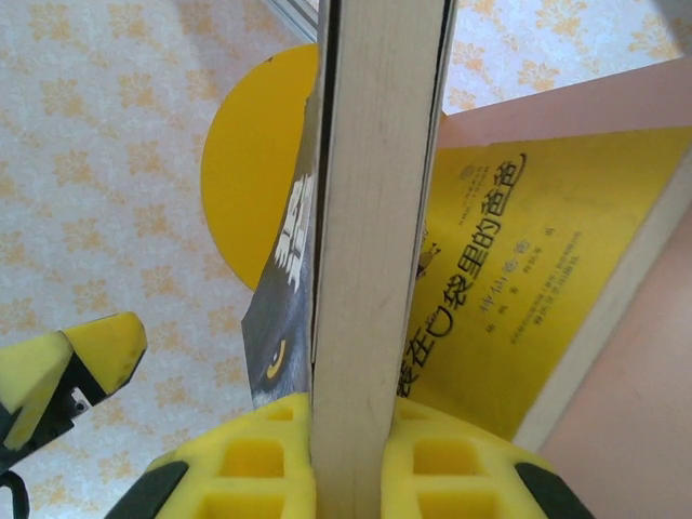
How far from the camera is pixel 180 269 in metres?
0.67

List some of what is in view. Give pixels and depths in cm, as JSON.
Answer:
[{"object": "yellow book", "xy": [519, 270], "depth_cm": 16.0}]

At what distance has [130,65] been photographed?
0.60 meters

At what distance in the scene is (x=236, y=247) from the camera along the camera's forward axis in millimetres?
289

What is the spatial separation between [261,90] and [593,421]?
257 millimetres

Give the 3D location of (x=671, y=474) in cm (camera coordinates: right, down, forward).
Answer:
(7.9, 5.3, 10.3)

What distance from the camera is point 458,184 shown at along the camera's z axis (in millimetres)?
227

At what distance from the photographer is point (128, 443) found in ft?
2.21

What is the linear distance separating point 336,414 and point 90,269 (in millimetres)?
673

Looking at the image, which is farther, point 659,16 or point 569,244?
point 659,16

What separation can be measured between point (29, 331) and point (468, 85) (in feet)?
2.36

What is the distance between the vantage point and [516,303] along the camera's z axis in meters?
0.15

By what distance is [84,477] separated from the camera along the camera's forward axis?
65.6 centimetres

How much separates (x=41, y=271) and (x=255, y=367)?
1.876 feet

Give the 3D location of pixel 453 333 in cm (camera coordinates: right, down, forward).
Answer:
(4.1, 3.1, 16.9)

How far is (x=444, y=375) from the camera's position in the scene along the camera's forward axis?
0.16 metres

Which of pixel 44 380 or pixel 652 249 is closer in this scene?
pixel 652 249

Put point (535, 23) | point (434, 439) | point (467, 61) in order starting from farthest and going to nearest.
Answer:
point (467, 61) → point (535, 23) → point (434, 439)
